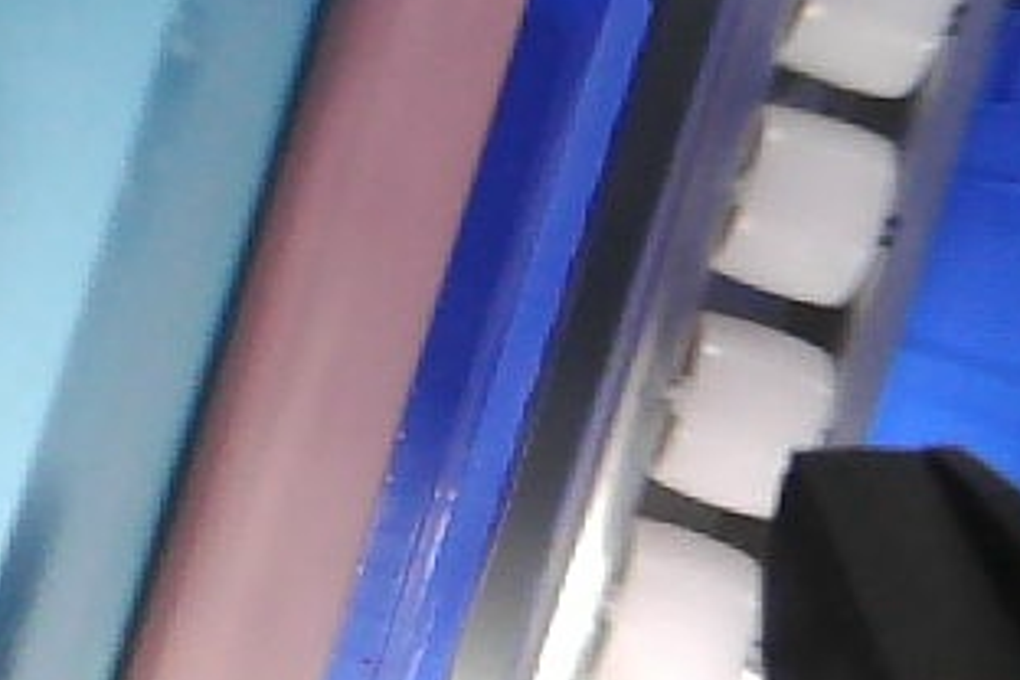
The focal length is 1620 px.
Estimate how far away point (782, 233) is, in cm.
25.5
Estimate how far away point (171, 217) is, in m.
0.113
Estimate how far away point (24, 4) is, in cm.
22.3
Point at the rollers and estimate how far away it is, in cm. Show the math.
Location: (809, 220)
Edges: (784, 295), (841, 124)
Apparent size = √((841 - 784)² + (295 - 124)²) = 180 px
True size ≈ 2.8 cm
Depth = focal length · true size / apparent size = 1620 · 2.8 / 180 = 25.2 cm
